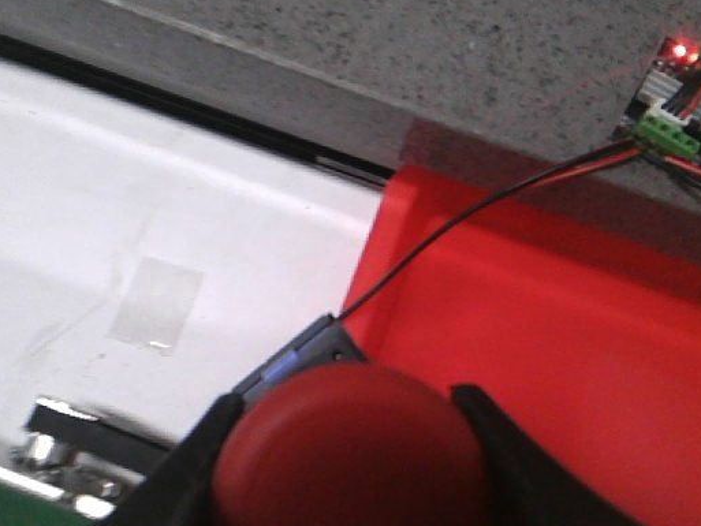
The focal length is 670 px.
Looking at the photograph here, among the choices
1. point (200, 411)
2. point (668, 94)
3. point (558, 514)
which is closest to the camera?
point (558, 514)

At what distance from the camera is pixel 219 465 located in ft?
0.291

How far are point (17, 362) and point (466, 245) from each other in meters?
0.204

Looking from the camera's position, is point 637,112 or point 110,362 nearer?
point 637,112

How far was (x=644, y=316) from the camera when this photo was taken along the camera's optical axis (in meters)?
0.311

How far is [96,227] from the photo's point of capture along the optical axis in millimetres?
307

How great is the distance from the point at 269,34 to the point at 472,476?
0.624ft

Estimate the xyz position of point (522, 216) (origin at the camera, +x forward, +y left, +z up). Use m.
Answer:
(0.283, -0.073, 0.020)

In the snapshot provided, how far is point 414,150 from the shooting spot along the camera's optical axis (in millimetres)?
254

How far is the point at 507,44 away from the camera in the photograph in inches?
9.51

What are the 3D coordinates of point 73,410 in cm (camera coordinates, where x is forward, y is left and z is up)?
(24.0, 9.9, -5.2)

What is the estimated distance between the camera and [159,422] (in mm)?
283

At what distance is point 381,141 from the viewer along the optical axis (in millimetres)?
256

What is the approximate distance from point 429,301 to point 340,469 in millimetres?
231

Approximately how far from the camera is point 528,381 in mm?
301

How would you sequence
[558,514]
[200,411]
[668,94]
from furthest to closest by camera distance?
[200,411], [668,94], [558,514]

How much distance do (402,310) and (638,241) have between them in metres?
0.104

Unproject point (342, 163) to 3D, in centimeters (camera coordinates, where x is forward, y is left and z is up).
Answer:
(32.5, 0.4, 4.9)

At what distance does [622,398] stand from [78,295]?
0.806 feet

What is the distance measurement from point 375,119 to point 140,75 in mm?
127

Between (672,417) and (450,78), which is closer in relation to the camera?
(450,78)

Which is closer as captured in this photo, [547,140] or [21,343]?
[547,140]

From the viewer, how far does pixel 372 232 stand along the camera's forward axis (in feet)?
0.933
